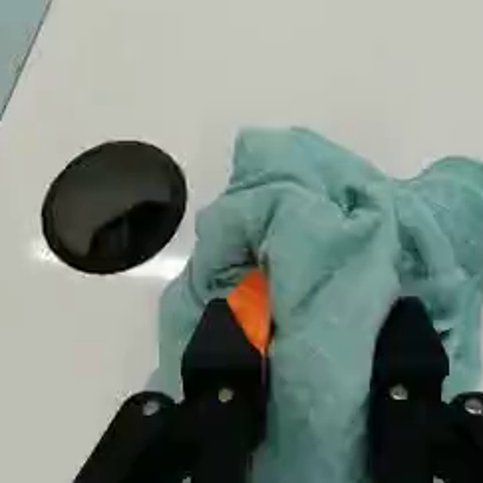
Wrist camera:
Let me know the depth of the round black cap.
289mm
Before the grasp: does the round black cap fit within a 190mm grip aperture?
Yes
